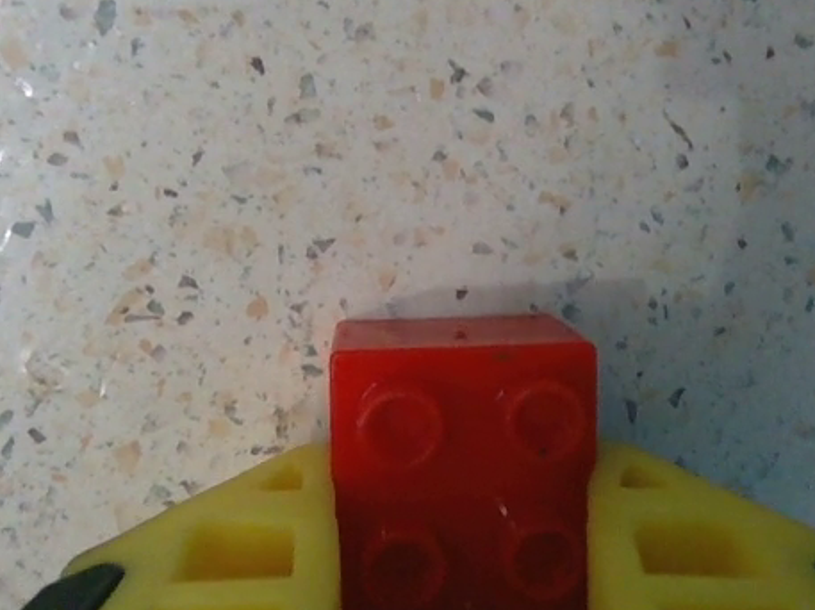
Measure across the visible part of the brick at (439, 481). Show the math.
True span: about 2.9 cm
Opposite edges: (334, 481), (587, 481)
Span in pixels = 587 - 334 = 253 px
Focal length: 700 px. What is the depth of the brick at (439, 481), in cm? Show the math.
Distance = focal length * true span / span in pixels = 700 * 2.9 / 253 = 8.0 cm
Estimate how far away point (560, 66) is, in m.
0.101
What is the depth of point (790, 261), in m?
0.110
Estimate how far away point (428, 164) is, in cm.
9.8
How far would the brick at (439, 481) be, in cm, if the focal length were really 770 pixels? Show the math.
Distance = focal length * true span / span in pixels = 770 * 2.9 / 253 = 8.8 cm
